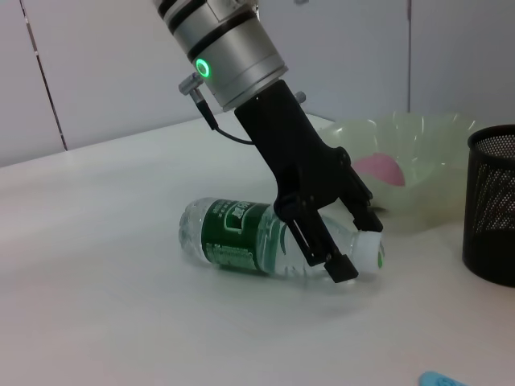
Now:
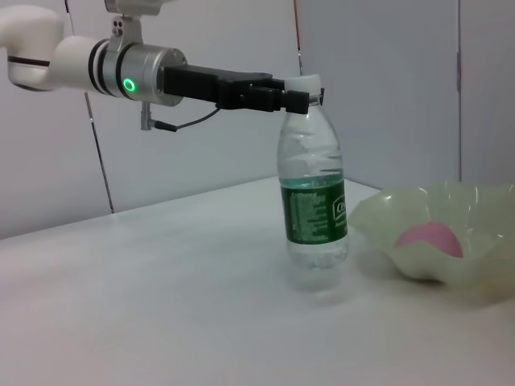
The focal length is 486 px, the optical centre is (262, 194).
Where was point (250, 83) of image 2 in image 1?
moved
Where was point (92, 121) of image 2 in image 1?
[37, 53]
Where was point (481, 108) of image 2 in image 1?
[429, 39]
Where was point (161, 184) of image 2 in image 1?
[114, 119]
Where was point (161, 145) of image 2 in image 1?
[111, 79]
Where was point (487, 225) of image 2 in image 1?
[430, 154]
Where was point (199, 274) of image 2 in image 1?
[156, 210]
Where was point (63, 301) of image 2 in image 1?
[20, 239]
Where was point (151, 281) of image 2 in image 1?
[108, 218]
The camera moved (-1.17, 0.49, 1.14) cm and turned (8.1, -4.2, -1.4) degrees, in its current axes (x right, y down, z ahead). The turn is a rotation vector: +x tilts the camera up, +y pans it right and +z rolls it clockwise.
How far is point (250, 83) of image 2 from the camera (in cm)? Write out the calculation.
In image 1: it moved, so can't triangulate
Depth by eye ≈ 45.0 cm
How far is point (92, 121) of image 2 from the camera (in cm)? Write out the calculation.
In image 1: (37, 53)
Lens distortion: small
Corrected for the turn = (37, 53) rotated by (-8.1, 4.2, 1.4) degrees = (87, 123)
Parallax in x = 87 − 92 = -5 px, too small to triangulate
Depth by eye ≈ 82.6 cm
